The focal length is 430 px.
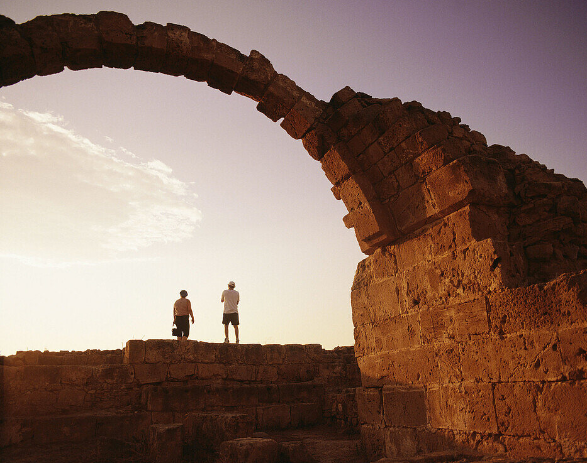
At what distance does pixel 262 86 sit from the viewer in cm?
516

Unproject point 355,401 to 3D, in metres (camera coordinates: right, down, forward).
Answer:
(1.10, 3.05, 7.61)

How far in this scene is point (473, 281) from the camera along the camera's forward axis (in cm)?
374

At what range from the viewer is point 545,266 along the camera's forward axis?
145 inches

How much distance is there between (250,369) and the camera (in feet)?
28.7

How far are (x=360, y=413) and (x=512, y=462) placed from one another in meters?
2.27

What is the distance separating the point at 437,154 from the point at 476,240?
949mm

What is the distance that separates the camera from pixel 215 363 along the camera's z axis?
8409mm

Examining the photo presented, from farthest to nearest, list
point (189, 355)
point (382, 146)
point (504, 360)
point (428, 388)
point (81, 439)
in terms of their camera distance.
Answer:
point (189, 355) > point (81, 439) > point (382, 146) > point (428, 388) > point (504, 360)

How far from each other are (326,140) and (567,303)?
306cm

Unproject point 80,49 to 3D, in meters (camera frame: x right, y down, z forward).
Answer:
(-2.21, -1.89, 4.62)

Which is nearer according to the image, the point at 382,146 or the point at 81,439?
the point at 382,146

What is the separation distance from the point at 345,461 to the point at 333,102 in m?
4.21

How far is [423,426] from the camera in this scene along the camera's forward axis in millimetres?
4001

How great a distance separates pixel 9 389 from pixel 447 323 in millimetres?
6540

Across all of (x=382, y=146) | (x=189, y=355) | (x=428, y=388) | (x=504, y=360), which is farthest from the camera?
(x=189, y=355)

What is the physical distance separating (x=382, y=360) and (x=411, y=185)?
6.30ft

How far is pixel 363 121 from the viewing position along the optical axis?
15.8ft

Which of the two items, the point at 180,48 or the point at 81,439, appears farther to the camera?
the point at 81,439

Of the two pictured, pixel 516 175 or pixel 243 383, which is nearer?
pixel 516 175

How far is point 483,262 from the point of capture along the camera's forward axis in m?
3.66

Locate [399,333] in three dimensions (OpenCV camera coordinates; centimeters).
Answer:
(112, 107, 447)

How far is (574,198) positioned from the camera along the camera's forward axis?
3.76 metres
